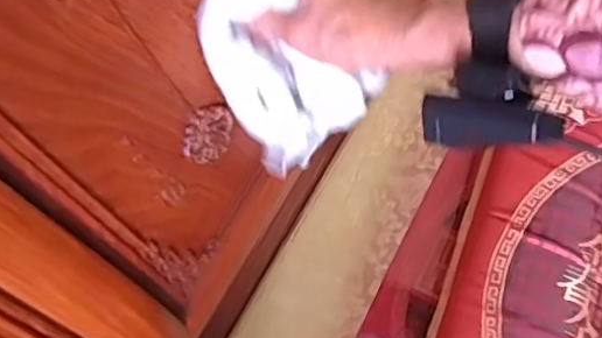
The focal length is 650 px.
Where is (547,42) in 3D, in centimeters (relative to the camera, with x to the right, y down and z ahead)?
(12.0, -6.1, 30.8)

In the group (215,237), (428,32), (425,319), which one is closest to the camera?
(428,32)

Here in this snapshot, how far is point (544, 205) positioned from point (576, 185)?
0.114 feet

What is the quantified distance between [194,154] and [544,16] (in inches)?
9.20

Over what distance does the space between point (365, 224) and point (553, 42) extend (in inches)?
13.79

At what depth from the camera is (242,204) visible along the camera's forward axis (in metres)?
0.512

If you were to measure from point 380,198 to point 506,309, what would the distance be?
203 millimetres

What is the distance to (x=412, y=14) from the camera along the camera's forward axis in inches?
14.03

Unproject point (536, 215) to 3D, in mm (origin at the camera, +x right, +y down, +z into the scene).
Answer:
(184, 36, 501)

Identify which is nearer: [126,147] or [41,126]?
[41,126]

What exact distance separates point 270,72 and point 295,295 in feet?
0.864

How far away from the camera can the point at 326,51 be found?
38.4 centimetres

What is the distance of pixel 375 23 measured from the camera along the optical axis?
0.364 m

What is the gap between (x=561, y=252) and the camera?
48.9 centimetres

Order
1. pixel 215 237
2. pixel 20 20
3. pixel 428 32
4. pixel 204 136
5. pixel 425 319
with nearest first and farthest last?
1. pixel 20 20
2. pixel 428 32
3. pixel 204 136
4. pixel 215 237
5. pixel 425 319

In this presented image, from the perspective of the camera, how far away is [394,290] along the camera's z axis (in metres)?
0.603

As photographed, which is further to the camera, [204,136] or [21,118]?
[204,136]

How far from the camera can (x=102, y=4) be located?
346 millimetres

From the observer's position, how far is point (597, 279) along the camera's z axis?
49.1cm

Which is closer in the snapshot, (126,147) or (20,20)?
(20,20)

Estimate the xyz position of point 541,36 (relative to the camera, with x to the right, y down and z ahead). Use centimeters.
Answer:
(11.7, -6.4, 30.9)

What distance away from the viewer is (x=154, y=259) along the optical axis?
0.425 m

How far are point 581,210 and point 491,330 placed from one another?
0.417 ft
